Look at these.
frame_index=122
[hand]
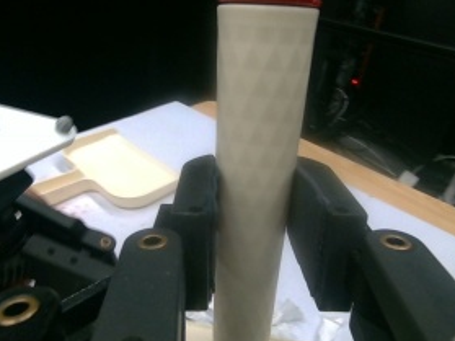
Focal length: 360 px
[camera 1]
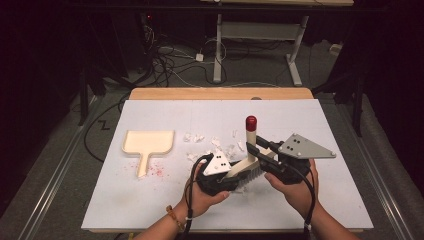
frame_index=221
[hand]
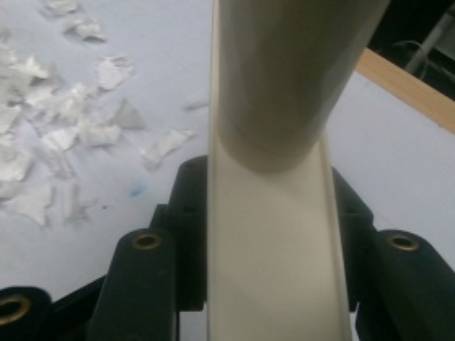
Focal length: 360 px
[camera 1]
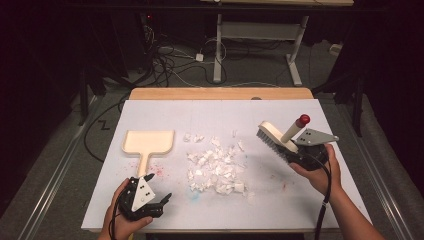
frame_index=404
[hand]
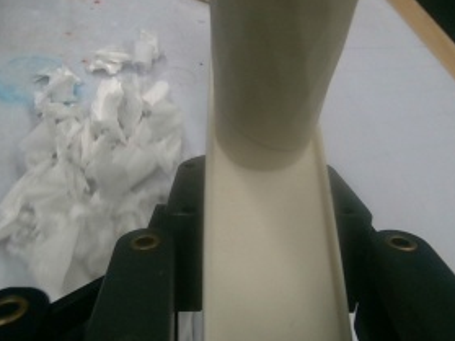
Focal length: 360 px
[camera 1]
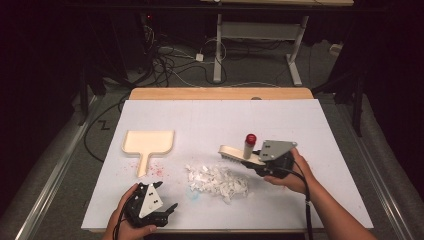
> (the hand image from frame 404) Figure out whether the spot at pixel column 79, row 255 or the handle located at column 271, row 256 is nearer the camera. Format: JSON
{"answer": "handle located at column 271, row 256"}
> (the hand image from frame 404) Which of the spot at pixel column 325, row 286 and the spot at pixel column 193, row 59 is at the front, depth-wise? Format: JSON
{"answer": "spot at pixel column 325, row 286"}
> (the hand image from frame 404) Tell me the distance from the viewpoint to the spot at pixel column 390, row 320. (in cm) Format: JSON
{"answer_cm": 6}
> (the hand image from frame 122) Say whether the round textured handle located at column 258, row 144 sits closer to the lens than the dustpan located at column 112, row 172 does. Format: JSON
{"answer": true}
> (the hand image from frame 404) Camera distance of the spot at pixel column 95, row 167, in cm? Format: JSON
{"answer_cm": 20}
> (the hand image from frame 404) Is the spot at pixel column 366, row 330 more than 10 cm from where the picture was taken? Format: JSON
{"answer": false}
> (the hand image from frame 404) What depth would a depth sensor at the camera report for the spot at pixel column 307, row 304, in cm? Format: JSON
{"answer_cm": 7}
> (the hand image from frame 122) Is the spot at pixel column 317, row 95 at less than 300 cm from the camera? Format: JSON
{"answer": true}
